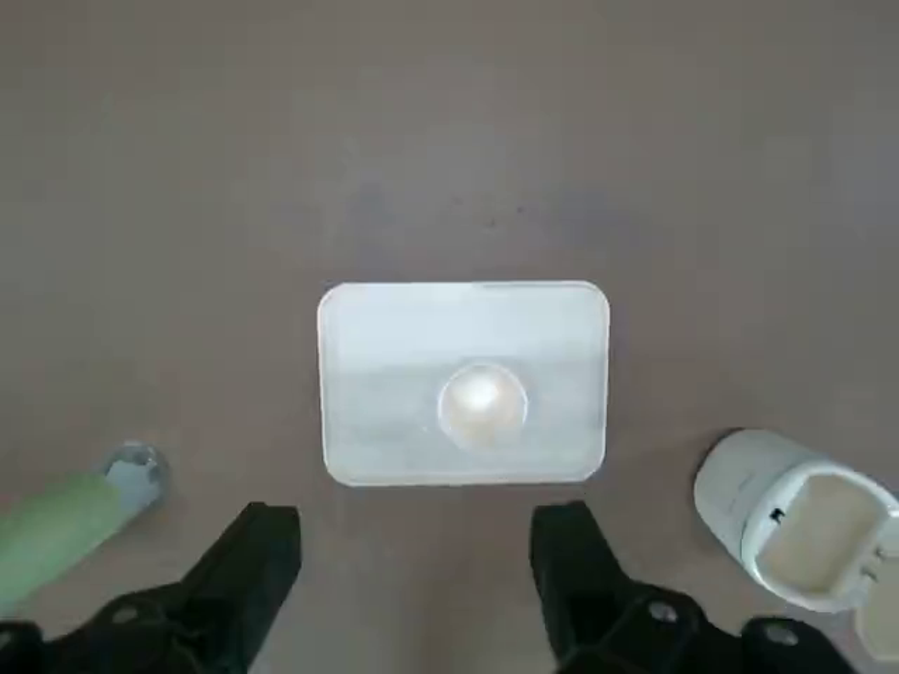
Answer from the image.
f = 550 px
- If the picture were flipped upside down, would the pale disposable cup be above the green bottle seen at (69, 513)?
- no
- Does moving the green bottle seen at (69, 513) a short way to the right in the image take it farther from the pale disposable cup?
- no
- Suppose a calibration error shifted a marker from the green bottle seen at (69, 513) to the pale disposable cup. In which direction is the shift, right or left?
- right
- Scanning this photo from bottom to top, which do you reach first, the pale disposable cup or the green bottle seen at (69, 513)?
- the green bottle
